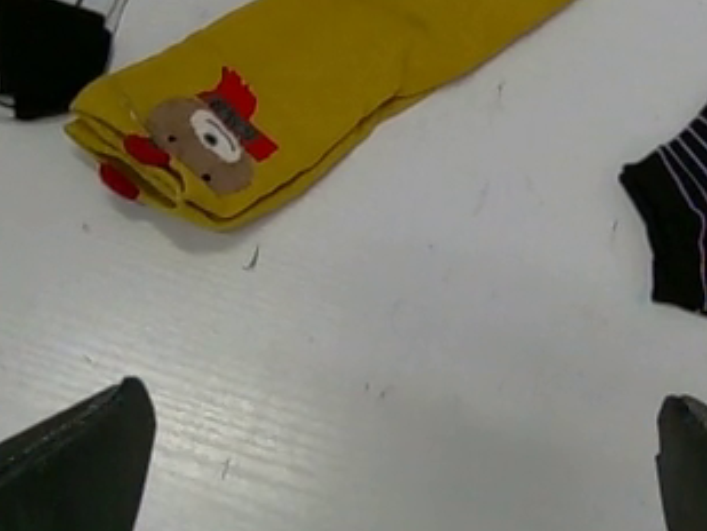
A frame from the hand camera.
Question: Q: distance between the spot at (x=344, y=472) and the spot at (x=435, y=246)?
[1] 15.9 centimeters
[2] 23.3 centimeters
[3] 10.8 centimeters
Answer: 3

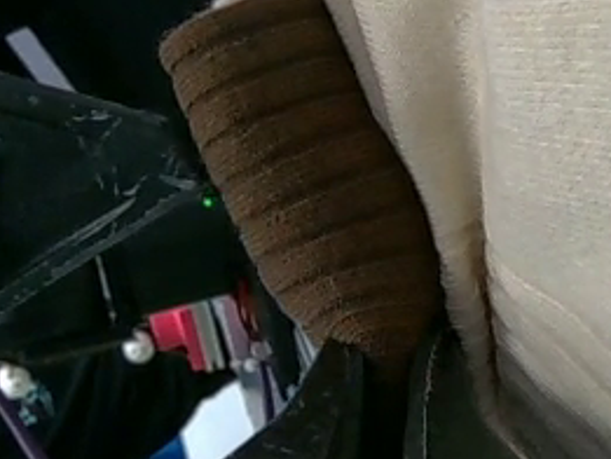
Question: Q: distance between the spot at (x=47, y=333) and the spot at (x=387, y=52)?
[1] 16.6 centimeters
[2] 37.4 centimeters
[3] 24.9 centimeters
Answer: 2

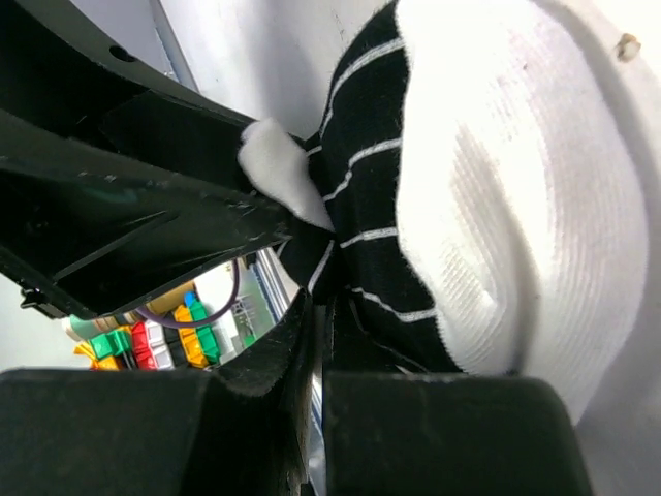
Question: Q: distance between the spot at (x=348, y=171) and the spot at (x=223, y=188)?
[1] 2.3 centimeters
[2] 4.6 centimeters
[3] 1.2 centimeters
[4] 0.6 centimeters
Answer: 2

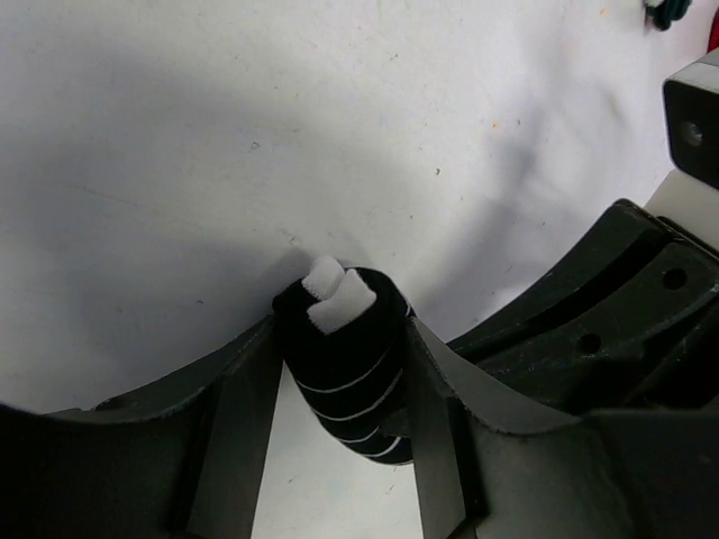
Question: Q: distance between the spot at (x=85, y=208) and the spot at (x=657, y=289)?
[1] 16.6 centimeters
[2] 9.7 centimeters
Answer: 1

